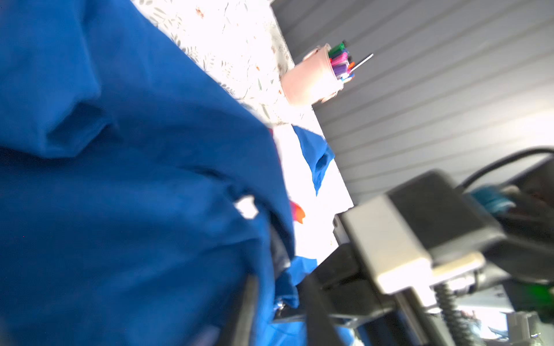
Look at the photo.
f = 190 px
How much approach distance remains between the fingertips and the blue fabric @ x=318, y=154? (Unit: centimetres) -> around 32.6 centimetres
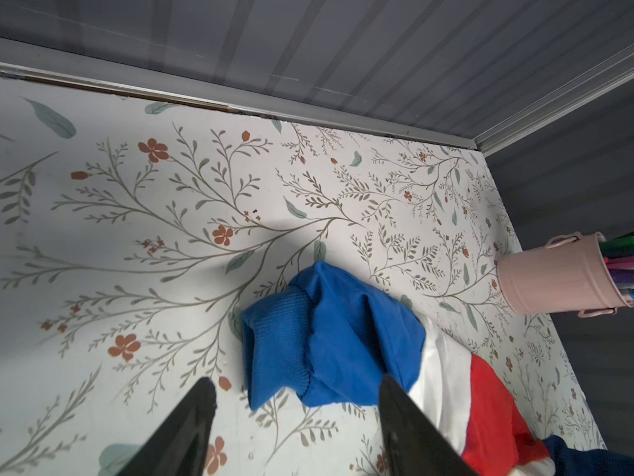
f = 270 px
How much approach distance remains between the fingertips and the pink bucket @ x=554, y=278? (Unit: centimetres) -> around 23.8 centimetres
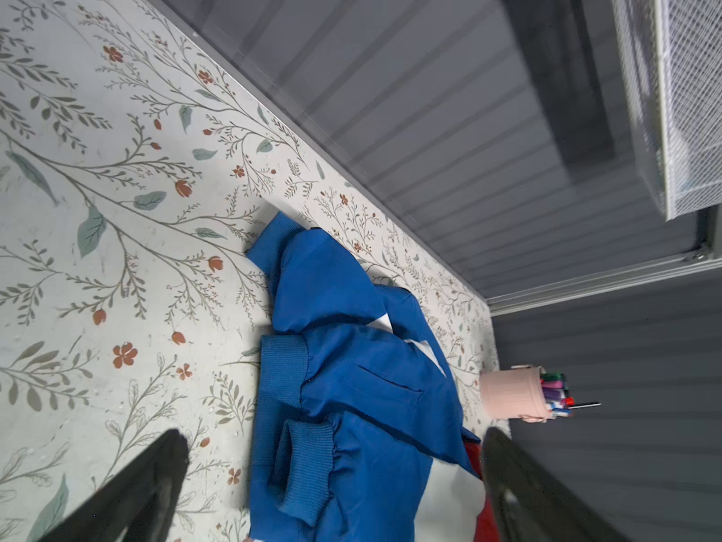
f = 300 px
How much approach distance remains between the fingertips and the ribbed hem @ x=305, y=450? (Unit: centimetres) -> around 9.8 centimetres
